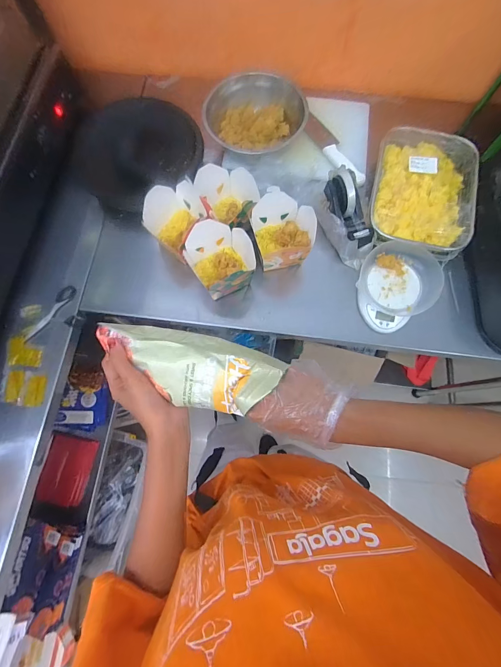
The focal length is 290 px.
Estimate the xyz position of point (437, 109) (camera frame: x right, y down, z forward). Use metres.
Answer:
(0.517, -0.619, 0.812)

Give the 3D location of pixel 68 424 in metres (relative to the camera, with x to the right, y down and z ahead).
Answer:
(-0.548, 0.274, 0.884)

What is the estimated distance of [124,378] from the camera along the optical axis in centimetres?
31.5

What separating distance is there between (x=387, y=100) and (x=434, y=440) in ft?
3.09

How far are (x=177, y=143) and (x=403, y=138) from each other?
53.7cm

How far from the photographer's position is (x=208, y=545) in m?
0.26

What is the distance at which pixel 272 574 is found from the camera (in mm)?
230

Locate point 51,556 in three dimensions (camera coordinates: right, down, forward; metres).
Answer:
(-0.515, 0.577, 0.762)

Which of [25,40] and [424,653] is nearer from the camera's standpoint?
[424,653]

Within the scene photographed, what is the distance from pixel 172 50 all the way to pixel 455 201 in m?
0.81

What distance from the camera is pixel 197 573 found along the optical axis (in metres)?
0.24

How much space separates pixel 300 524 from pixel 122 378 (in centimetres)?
22.8

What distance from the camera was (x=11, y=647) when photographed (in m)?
0.51

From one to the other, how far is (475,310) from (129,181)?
823 mm

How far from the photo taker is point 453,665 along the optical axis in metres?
0.17

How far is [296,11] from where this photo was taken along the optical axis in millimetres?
677

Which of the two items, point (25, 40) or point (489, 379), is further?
point (489, 379)

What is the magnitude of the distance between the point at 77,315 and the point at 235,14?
800 millimetres

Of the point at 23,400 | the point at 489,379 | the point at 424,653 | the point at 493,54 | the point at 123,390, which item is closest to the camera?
the point at 424,653

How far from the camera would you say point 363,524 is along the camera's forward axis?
0.850ft

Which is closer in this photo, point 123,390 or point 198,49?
point 123,390

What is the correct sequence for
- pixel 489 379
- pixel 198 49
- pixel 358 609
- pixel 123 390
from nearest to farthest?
1. pixel 358 609
2. pixel 123 390
3. pixel 198 49
4. pixel 489 379

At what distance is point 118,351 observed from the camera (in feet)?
1.04
